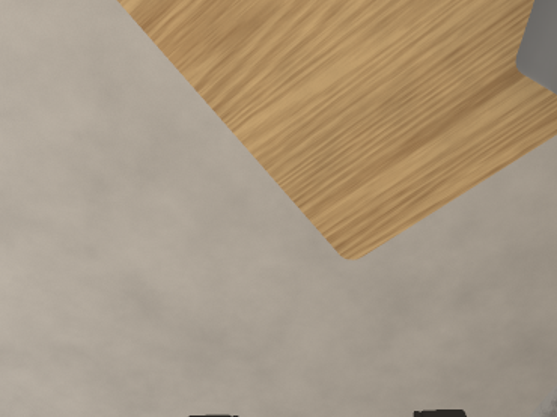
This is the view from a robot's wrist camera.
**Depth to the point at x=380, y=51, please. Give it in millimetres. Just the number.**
303

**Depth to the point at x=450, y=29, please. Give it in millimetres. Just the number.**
296

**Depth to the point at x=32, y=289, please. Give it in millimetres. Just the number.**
389

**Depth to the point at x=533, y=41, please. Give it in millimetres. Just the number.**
283

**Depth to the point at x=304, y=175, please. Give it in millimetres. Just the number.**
341

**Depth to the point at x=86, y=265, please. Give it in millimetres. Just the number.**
378

